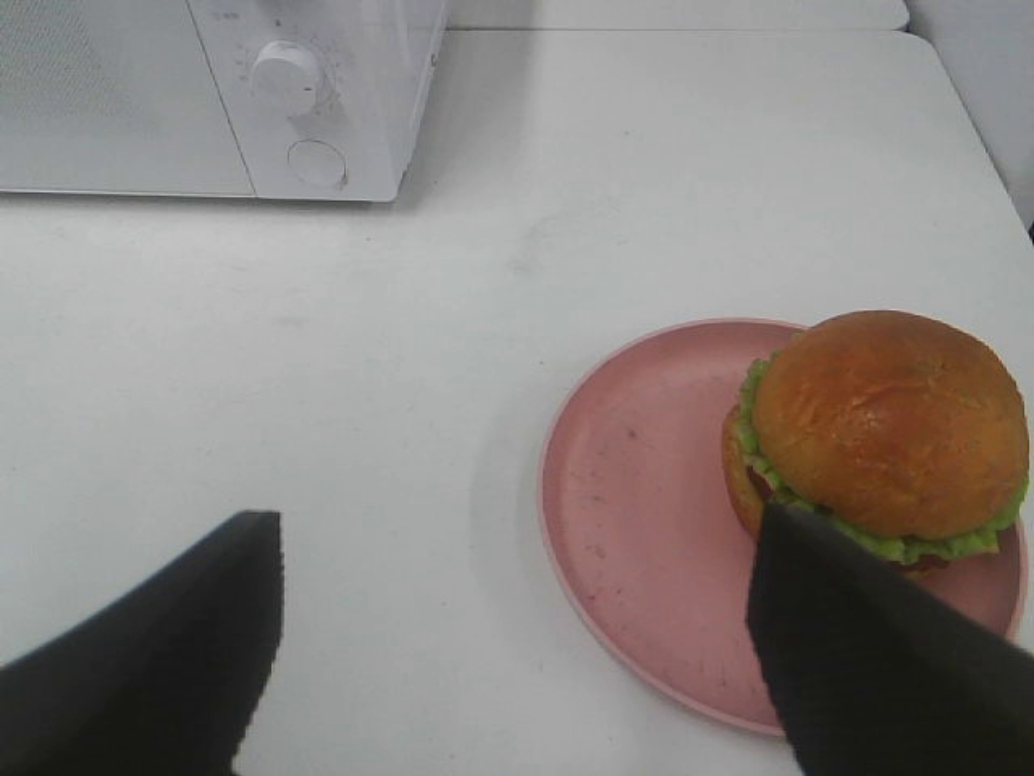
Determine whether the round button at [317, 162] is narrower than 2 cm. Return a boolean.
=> false
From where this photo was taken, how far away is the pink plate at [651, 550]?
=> 37.5 cm
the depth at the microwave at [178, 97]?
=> 47.7 cm
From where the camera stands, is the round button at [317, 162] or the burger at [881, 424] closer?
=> the burger
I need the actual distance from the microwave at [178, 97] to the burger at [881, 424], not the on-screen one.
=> 41.6 cm
